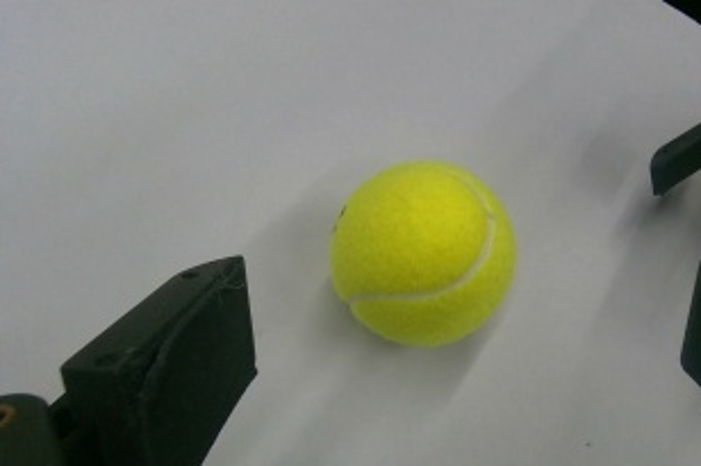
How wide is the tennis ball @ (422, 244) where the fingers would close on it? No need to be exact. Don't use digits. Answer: Sixty-one millimetres
